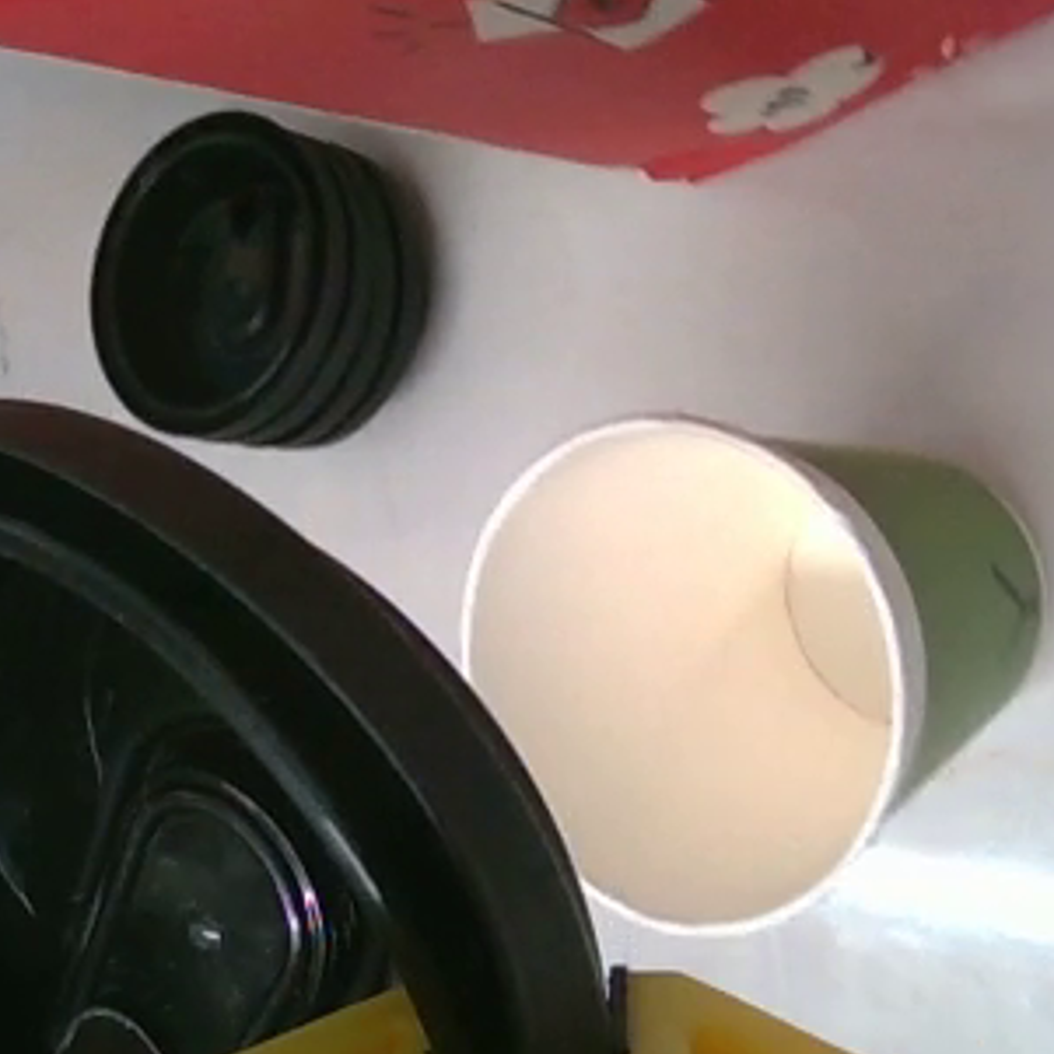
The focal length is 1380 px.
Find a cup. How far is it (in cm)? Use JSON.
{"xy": [733, 642], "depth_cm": 31.6}
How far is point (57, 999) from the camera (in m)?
0.122
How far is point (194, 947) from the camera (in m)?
0.108
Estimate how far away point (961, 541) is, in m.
0.253
